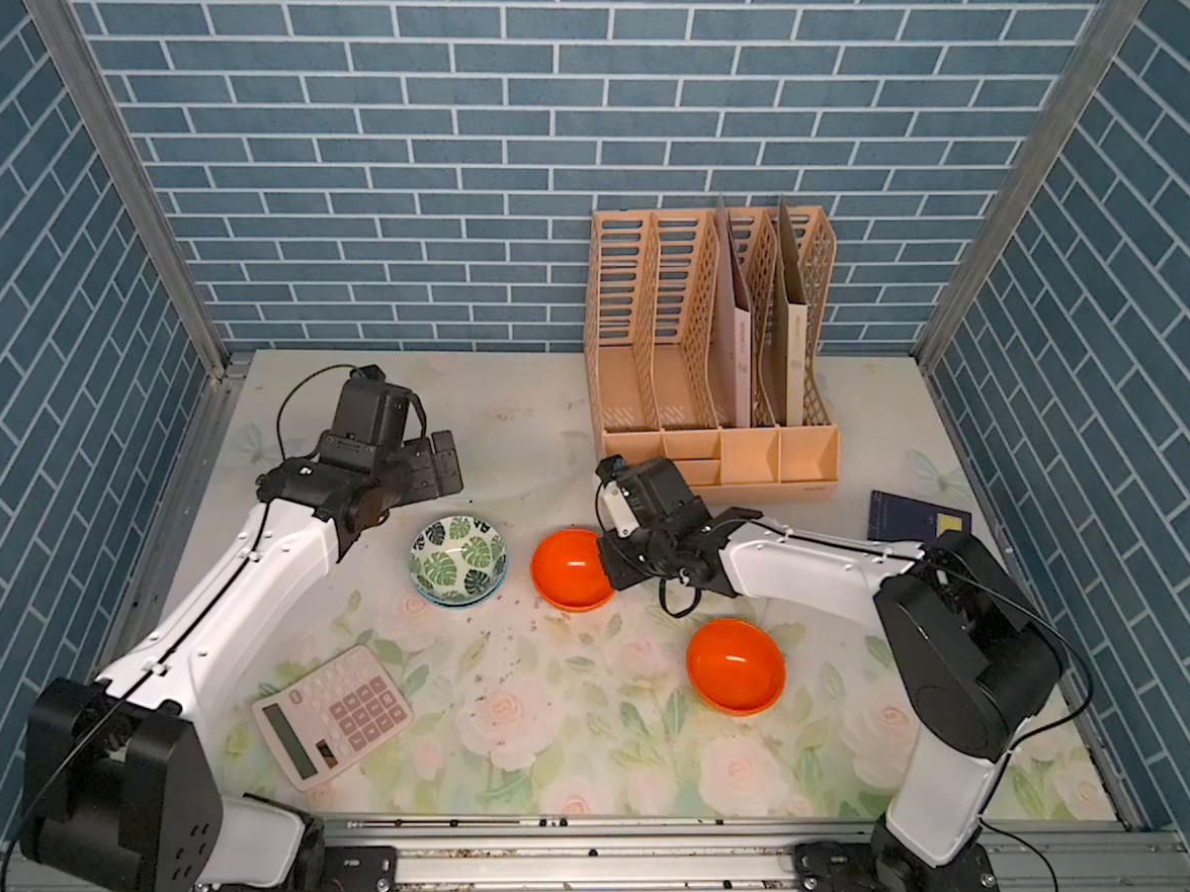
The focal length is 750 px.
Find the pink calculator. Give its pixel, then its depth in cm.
(317, 722), 83.9 cm
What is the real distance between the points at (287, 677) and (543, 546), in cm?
34.5
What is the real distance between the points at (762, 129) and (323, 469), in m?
0.718
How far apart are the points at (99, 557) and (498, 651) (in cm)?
52.3
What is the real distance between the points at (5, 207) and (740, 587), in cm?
84.4
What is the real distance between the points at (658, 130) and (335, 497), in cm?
66.0
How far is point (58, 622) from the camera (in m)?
0.863
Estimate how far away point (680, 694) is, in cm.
88.4
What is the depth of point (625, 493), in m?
0.777
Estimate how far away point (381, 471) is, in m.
0.677
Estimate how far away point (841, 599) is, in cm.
57.2
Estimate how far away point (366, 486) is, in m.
0.604
